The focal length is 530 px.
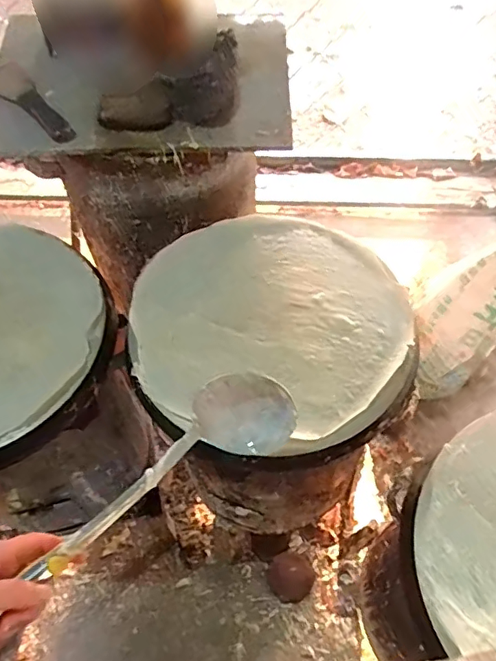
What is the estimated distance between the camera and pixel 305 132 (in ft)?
8.81

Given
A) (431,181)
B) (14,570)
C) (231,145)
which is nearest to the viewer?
(14,570)

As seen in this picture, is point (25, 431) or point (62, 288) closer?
point (25, 431)

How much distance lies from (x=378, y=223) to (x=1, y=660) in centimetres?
187.0

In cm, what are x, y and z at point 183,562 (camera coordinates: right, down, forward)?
(-17.1, 61.1, 134.9)

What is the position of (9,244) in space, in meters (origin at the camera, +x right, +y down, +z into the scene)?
(-0.355, -0.126, 0.814)

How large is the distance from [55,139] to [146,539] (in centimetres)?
100.3

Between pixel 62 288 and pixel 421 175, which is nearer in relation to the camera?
pixel 62 288

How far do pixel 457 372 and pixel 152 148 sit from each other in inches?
38.22

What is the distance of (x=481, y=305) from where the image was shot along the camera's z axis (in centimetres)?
123.6

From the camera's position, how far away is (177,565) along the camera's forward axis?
1.34 m

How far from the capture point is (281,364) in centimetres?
73.0

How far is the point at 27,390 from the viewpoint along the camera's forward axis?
2.301 feet

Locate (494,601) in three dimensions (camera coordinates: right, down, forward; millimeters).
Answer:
(263, 290, 536)

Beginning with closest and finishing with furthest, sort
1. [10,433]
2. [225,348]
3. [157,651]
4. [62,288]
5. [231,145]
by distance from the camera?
[10,433]
[225,348]
[62,288]
[231,145]
[157,651]

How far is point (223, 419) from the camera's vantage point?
1.650 ft

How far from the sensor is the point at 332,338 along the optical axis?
73.7cm

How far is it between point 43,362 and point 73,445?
0.18m

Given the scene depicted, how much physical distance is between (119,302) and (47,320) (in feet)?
1.26

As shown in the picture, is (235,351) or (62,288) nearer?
(235,351)

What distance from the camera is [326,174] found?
237.9 centimetres

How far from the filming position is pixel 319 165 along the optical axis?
2426 millimetres

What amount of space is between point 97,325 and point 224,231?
0.791ft
